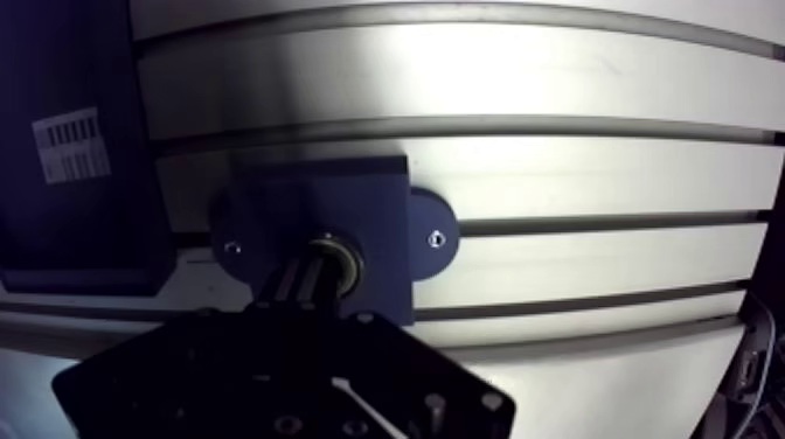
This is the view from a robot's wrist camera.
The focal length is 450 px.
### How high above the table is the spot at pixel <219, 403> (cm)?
12.9

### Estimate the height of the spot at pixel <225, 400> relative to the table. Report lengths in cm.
12.8

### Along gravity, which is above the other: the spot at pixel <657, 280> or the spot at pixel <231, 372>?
spot at pixel <231, 372>

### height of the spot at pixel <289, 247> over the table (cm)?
2.6

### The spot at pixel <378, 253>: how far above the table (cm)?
2.5

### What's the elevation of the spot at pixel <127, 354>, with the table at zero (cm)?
11.1

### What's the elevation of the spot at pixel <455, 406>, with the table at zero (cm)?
12.2

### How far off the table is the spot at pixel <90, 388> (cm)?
12.6

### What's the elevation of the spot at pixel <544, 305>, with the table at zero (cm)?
0.0

